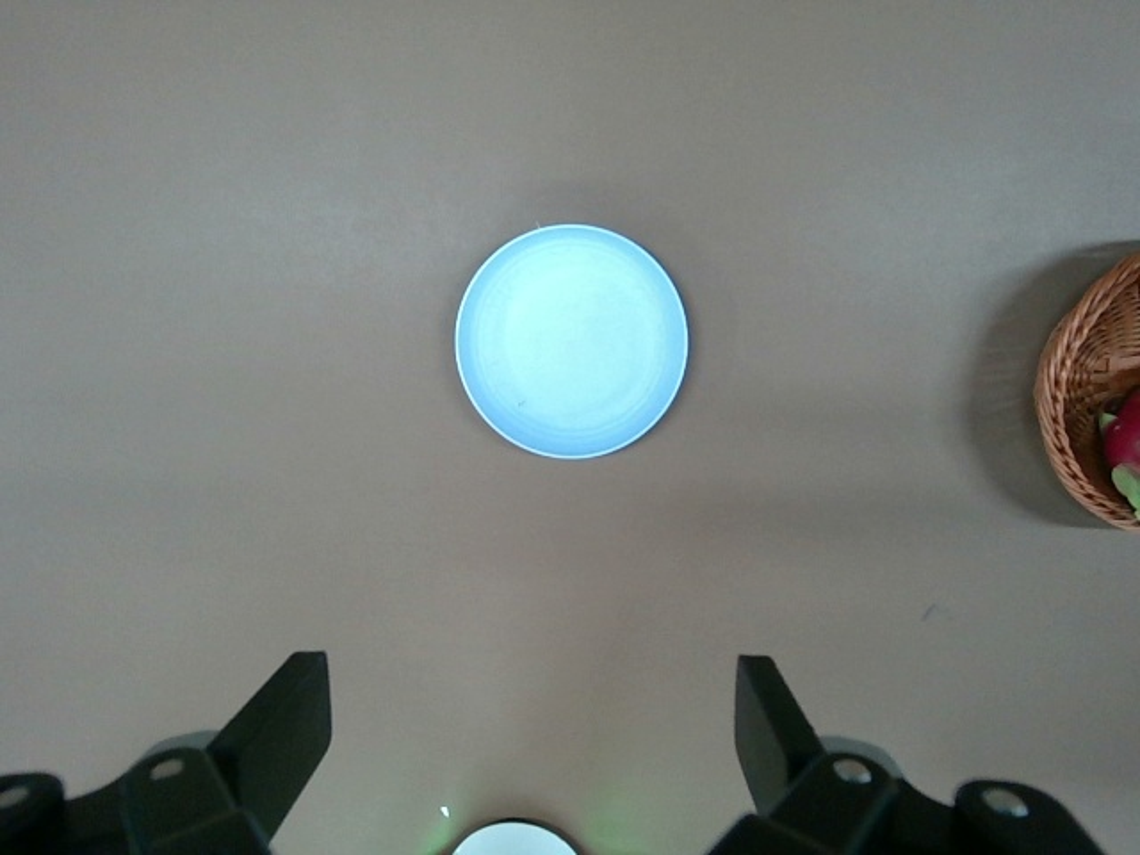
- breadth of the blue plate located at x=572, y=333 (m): 0.197
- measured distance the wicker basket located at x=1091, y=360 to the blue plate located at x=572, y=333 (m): 0.444
